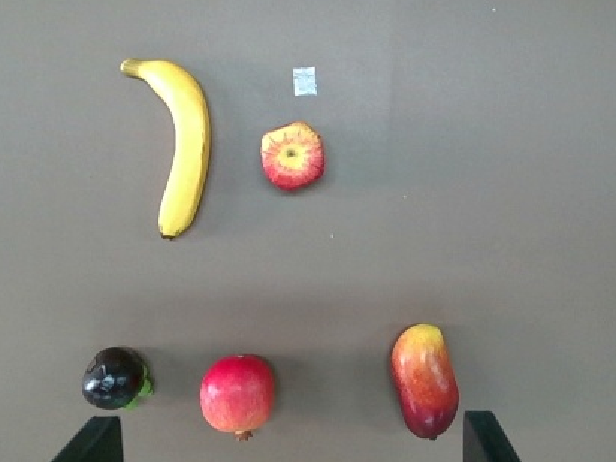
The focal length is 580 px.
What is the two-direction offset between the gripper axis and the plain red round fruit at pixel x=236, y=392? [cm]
left by 8.7; down by 15.8
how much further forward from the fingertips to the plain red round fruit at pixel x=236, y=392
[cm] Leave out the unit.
40.3
